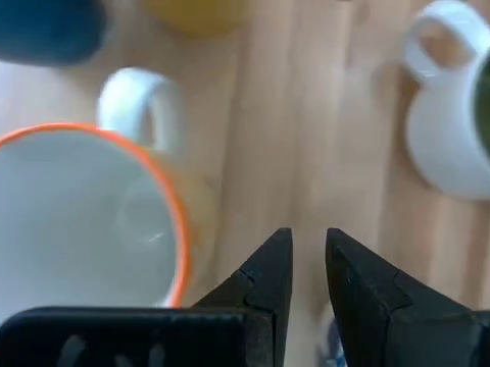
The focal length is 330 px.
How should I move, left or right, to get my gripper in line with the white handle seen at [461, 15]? That's right.
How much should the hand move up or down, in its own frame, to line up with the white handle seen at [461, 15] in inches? Jog 3.2 in up.
